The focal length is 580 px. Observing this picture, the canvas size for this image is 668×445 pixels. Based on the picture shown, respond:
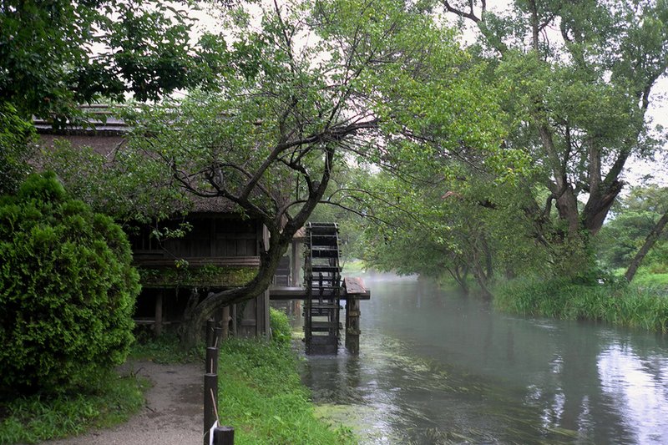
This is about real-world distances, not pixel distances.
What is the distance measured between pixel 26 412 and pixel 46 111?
3269 millimetres

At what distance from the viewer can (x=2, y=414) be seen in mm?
6027

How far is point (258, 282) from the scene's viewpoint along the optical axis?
9.70 metres

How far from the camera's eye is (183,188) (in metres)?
10.8

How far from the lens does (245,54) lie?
24.5 feet

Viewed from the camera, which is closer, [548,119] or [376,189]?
[376,189]

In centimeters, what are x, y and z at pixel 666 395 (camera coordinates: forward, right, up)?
(1104, 636, -331)

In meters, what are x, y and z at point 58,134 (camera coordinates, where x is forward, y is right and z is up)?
(13.23, -6.32, 2.01)

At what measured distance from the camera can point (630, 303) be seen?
19.0 meters

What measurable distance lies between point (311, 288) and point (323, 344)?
1.46m

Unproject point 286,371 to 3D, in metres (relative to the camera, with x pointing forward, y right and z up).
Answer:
(11.45, -0.94, -2.95)

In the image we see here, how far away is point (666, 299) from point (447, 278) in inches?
839

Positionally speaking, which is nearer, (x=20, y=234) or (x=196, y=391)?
(x=20, y=234)

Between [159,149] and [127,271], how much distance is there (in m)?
2.20

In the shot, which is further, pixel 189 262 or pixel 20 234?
pixel 189 262

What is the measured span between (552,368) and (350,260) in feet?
125

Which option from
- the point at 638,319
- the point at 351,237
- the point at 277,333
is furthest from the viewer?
the point at 351,237

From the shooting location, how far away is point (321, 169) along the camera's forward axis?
10078mm

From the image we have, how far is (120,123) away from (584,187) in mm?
16440

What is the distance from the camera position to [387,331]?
1997 cm

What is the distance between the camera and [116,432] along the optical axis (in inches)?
238

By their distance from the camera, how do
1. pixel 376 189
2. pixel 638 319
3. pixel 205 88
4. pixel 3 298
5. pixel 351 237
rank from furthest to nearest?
1. pixel 351 237
2. pixel 638 319
3. pixel 376 189
4. pixel 205 88
5. pixel 3 298

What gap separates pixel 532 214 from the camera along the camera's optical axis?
21031 mm
